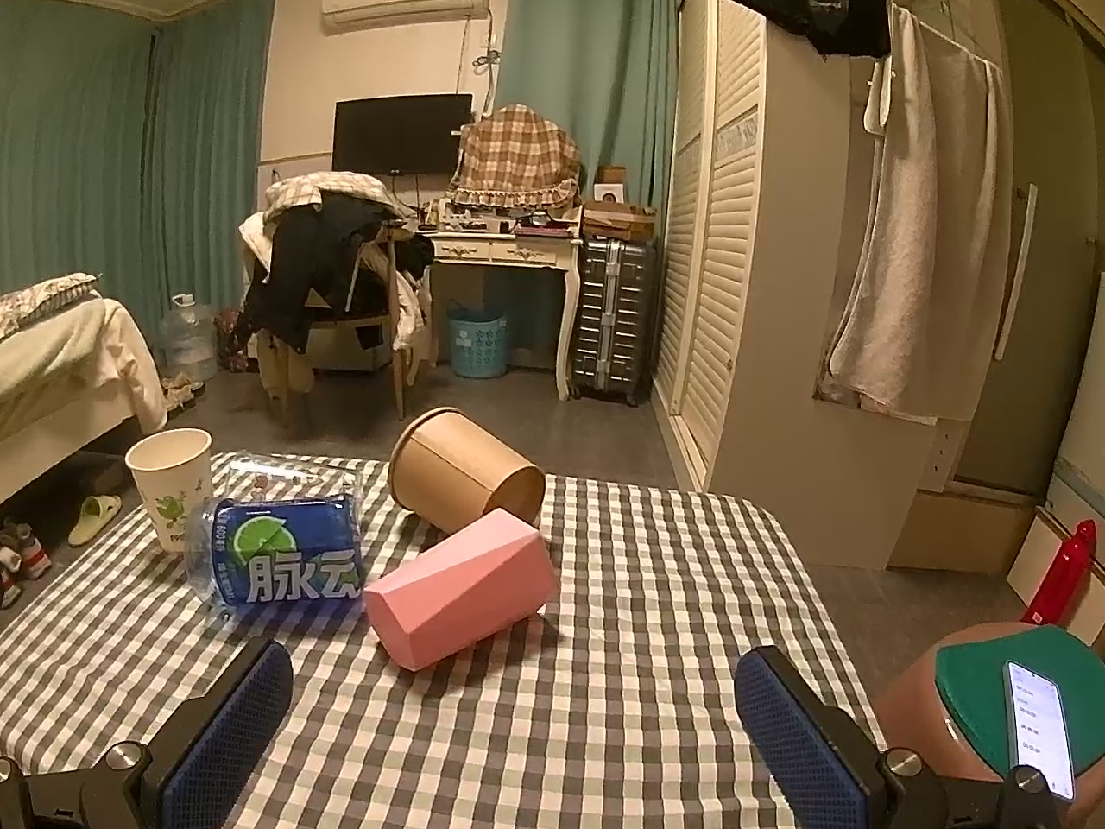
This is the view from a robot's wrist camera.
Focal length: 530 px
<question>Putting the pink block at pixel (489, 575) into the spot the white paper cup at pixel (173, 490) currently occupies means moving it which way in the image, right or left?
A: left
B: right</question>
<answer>A</answer>
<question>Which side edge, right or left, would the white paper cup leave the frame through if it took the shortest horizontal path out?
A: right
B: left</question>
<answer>B</answer>
